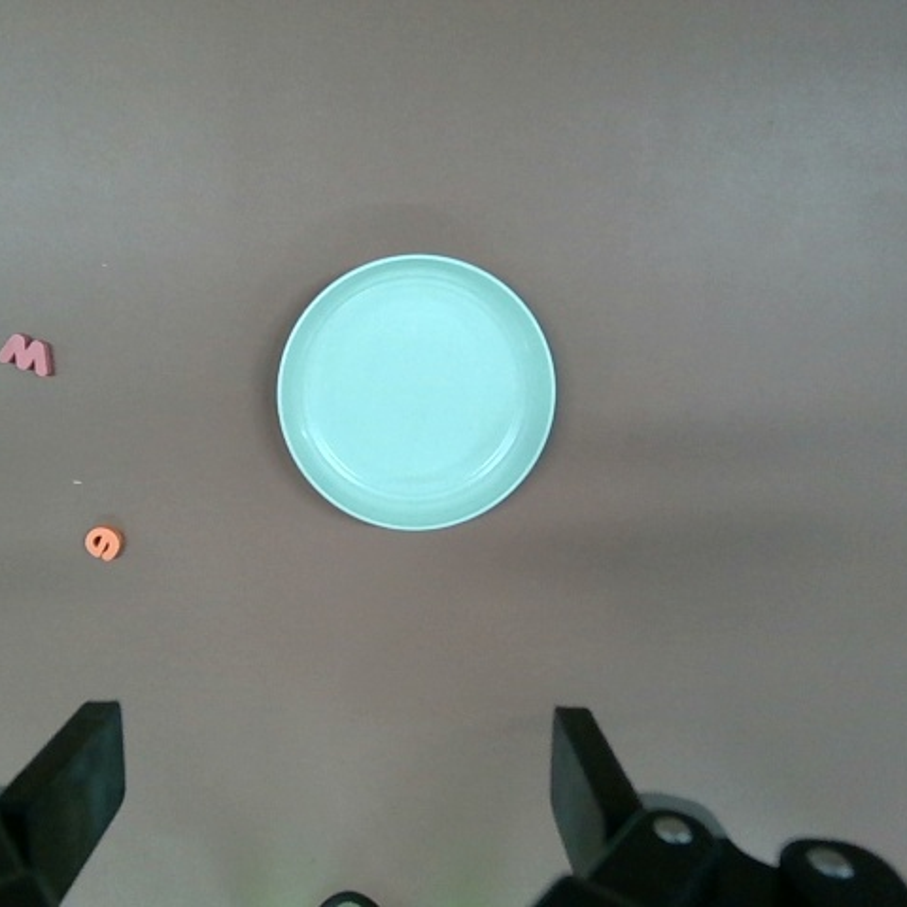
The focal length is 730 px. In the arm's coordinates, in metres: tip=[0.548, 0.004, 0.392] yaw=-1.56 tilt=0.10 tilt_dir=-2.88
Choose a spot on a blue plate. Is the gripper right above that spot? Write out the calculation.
Blue plate: pixel (414, 373)
Going straight down, the gripper lands at: (358, 426)
Gap right in the picture ≈ 0.042 m
Gap up in the picture ≈ 0.040 m
Picture right, in the arm's axes = (cos(yaw), sin(yaw)) = (cos(-1.56), sin(-1.56)) = (0.011, -1.000)
Picture up, in the arm's axes = (-sin(yaw), cos(yaw)) = (1.000, 0.011)
Move = gap right × picture right + gap up × picture up = 0.042 × (0.011, -1.000) + 0.040 × (1.000, 0.011) = (0.040, -0.042) m
Target = tip + move = (0.548, 0.004) + (0.040, -0.042) = (0.588, -0.038) m
Length of the move = √(0.040² + (-0.042)²) = 0.058 m
Lined up (within 0.02 m)? 0.058 ≥ 0.02, so no
